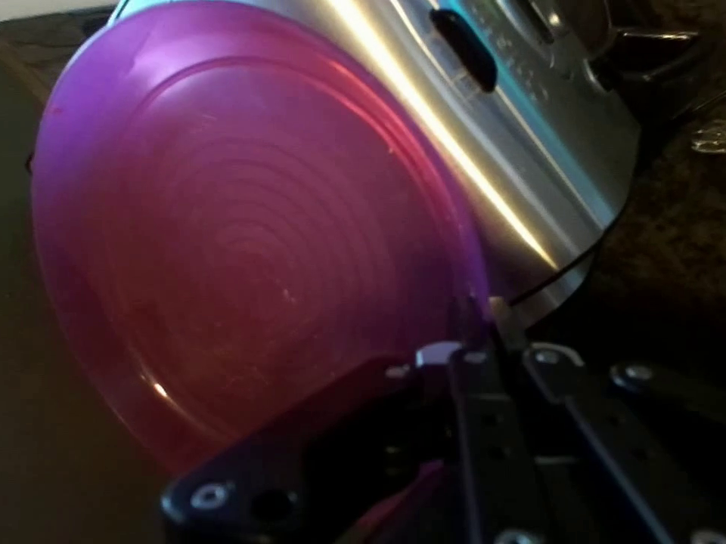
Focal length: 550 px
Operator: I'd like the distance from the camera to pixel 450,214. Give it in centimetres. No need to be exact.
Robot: 16
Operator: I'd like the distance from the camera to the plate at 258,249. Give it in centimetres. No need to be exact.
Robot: 20
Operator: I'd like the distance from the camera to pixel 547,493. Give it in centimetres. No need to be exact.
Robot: 9
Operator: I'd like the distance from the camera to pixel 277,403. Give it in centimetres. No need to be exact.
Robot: 21
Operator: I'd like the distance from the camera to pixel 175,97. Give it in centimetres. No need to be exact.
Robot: 18
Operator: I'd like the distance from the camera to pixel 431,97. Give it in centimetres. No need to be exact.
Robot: 18
